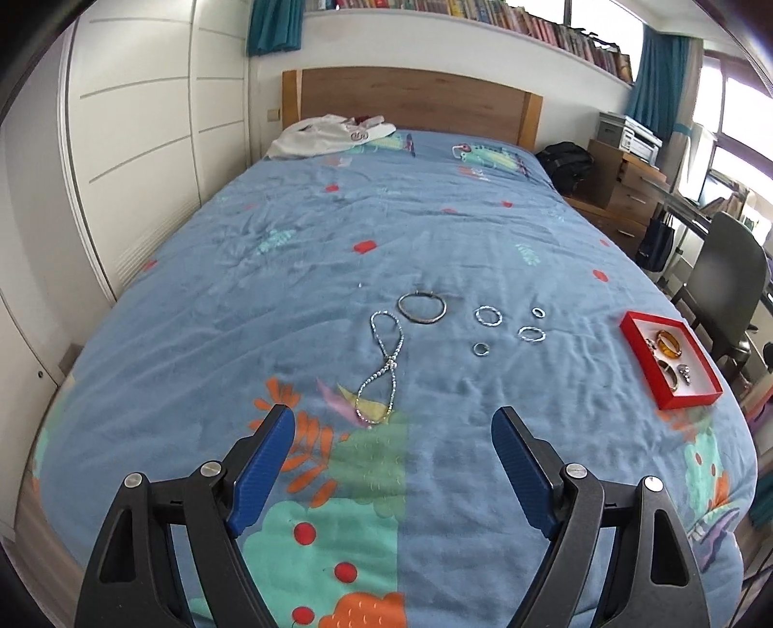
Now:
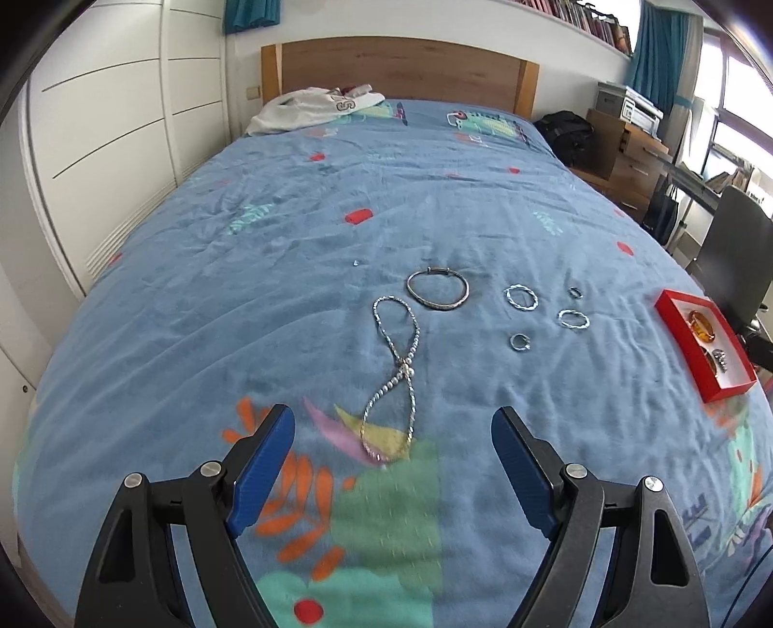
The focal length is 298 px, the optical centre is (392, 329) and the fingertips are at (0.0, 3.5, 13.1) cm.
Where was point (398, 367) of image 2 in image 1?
[385, 361]
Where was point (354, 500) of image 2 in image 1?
[347, 448]
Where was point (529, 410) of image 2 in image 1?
[483, 399]
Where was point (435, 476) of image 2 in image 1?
[405, 436]
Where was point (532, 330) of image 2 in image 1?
[493, 341]
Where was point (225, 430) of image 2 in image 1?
[257, 399]
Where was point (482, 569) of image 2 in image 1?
[436, 507]
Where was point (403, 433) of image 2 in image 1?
[385, 406]
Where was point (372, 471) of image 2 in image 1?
[361, 430]
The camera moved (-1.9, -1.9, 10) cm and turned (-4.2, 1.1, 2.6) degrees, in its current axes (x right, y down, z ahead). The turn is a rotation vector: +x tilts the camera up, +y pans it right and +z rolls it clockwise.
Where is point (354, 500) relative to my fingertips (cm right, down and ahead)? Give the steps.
Same point in image 1: (347, 448)
Lens distortion: too large to triangulate
Estimated depth ~ 18.0 cm
Right of the camera ~ -2.6 cm
Down from the camera ~ 11.8 cm
Offset = (right, down, depth) - fingertips = (-2.6, 11.8, 18.0) - (0.0, 3.5, 13.1) = (-2.6, 8.3, 4.9) cm
Between the fingers? no
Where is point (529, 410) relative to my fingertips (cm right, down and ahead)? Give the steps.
Same point in image 1: (483, 399)
Lens distortion: too large to triangulate
Estimated depth ~ 23.1 cm
Right of the camera ~ 11.8 cm
Down from the camera ~ 7.1 cm
Offset = (right, down, depth) - fingertips = (11.8, 7.1, 23.1) - (0.0, 3.5, 13.1) = (11.8, 3.6, 10.0) cm
Between the fingers? no
